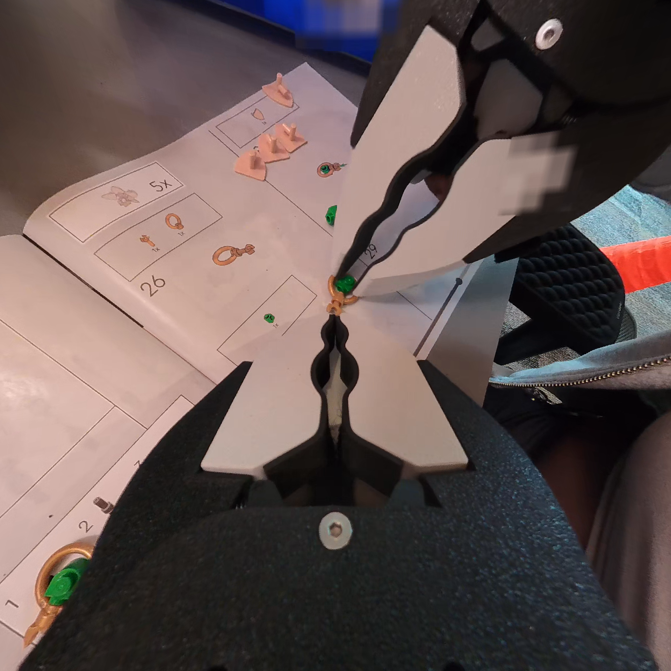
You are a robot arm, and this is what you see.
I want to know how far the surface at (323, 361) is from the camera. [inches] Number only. 3.9
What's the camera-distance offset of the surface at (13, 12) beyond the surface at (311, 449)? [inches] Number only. 2.8
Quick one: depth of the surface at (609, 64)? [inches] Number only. 3.0
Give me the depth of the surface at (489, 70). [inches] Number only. 4.0
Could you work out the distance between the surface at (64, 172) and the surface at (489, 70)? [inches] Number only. 7.2
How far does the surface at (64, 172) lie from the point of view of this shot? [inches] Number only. 5.1
